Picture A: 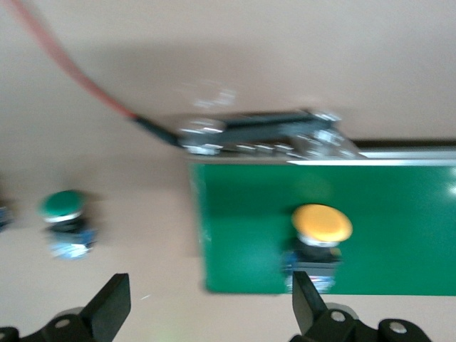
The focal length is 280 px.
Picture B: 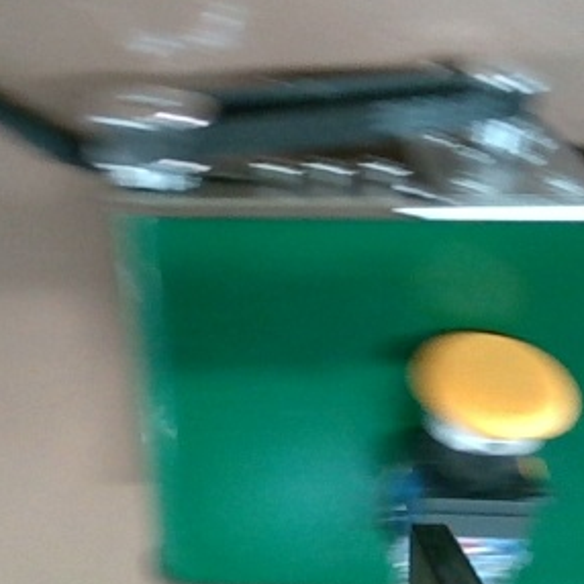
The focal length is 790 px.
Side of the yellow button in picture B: right.
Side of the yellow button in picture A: right.
